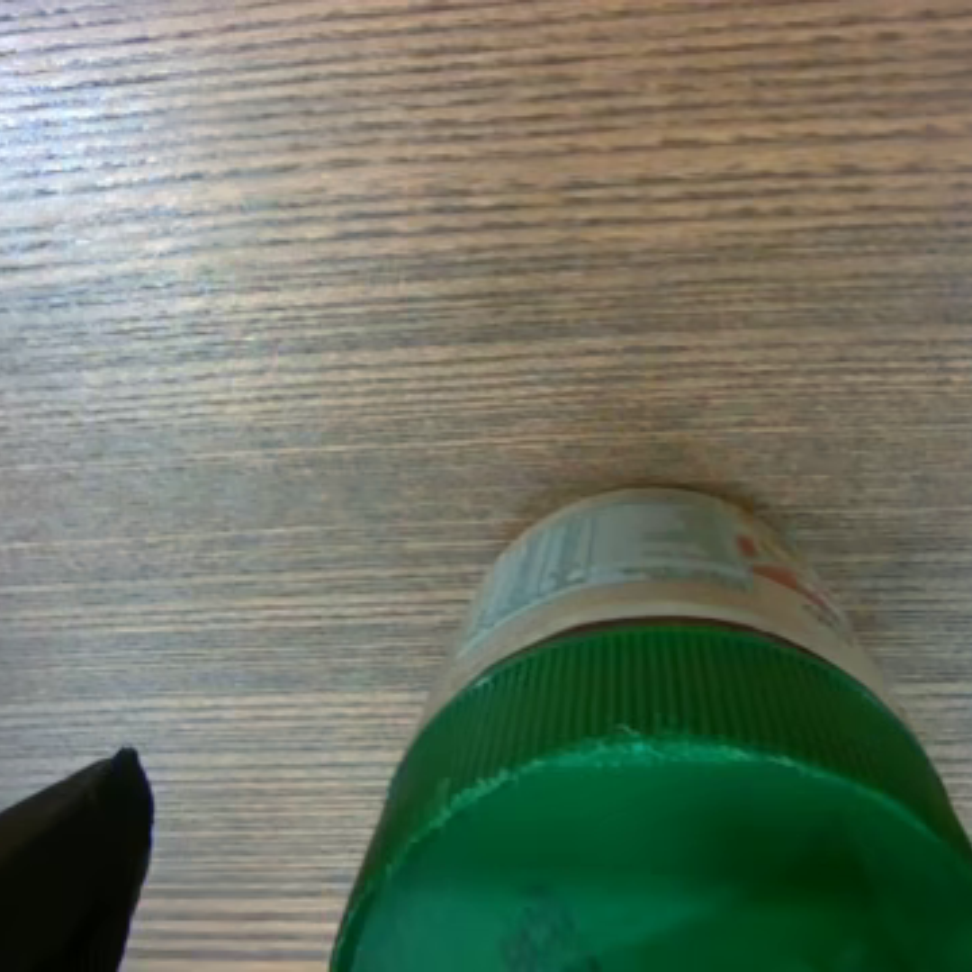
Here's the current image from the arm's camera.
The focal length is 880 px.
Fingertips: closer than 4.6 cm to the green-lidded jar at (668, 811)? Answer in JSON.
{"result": true}
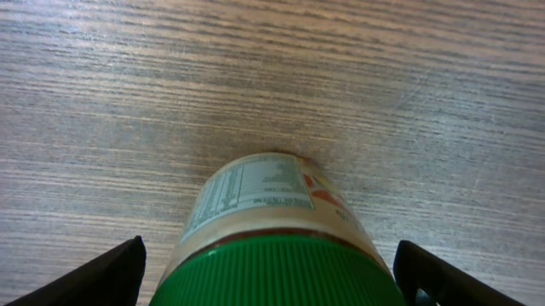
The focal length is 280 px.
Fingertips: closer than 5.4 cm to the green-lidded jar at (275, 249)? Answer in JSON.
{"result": true}
